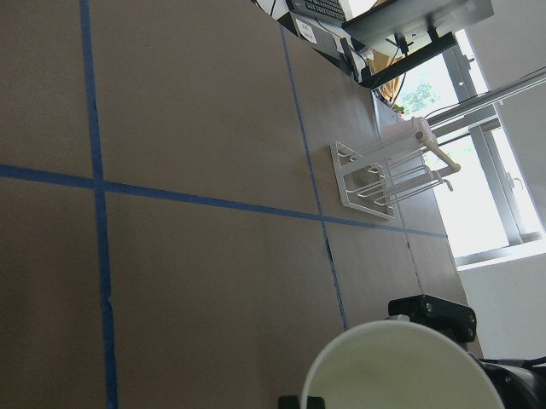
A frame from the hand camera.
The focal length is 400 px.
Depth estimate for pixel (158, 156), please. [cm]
42.4 cm.
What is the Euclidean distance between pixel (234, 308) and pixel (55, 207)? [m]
0.212 m.
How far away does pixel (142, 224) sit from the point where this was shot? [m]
0.382 m.
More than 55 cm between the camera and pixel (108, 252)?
Nope.
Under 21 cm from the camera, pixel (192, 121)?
Nope.
